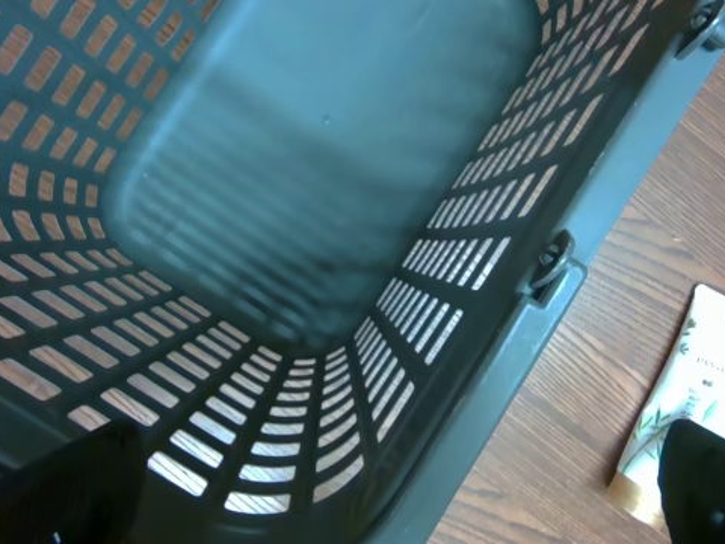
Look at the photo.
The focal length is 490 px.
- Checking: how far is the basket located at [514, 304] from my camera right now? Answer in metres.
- It's roughly 0.134 m from the lens.
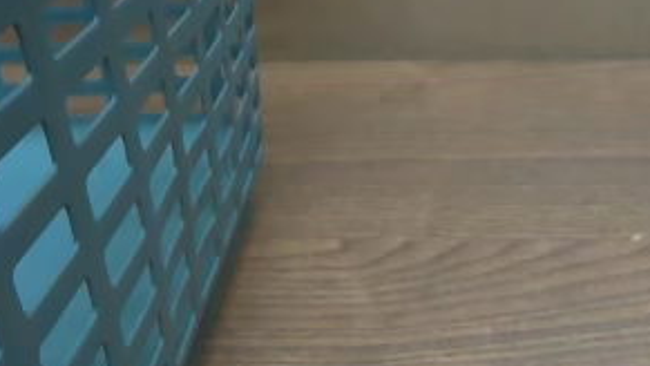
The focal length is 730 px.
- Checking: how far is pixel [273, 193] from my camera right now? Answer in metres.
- It's roughly 0.465 m from the lens.
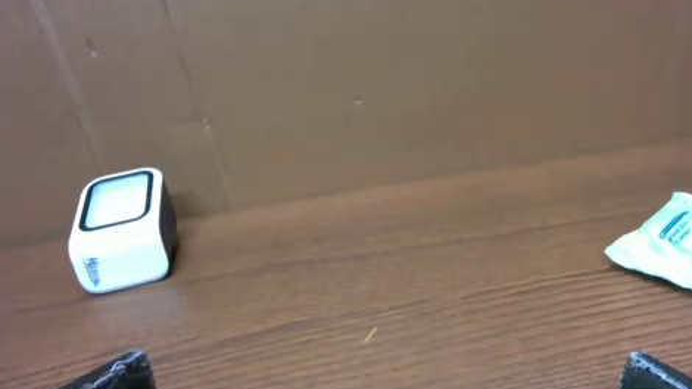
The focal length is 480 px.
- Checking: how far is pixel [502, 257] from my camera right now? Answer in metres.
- It's roughly 0.441 m from the lens.
